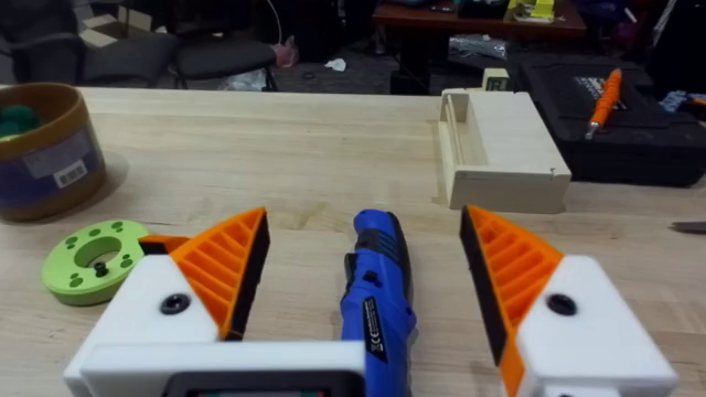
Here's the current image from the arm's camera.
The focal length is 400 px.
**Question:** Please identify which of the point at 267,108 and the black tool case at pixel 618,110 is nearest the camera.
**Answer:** The black tool case at pixel 618,110.

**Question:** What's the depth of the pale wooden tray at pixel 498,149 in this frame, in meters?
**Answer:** ~0.426 meters.

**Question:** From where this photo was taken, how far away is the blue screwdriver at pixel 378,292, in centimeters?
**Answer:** ~29.8 centimeters.

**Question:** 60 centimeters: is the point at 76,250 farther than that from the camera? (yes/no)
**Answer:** No.

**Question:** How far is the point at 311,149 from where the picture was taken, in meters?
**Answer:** ~0.524 meters.

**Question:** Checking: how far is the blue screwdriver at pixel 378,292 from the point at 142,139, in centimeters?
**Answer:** ~42.3 centimeters.

